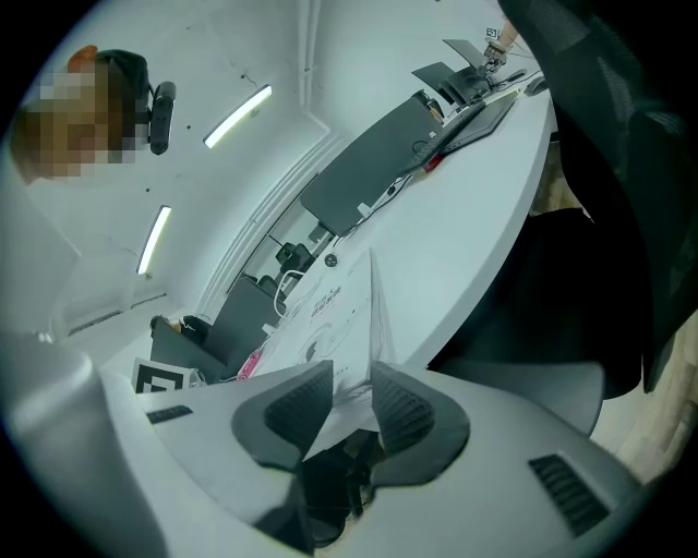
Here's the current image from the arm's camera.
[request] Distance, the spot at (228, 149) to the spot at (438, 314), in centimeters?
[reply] 388.1 cm
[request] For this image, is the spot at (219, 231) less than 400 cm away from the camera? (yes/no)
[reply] yes
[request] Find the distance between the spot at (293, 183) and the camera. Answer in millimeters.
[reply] 2906 mm
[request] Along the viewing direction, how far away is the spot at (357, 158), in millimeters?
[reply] 572 mm
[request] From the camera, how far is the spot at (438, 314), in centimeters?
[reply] 11.5 cm
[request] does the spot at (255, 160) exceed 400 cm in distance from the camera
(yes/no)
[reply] no
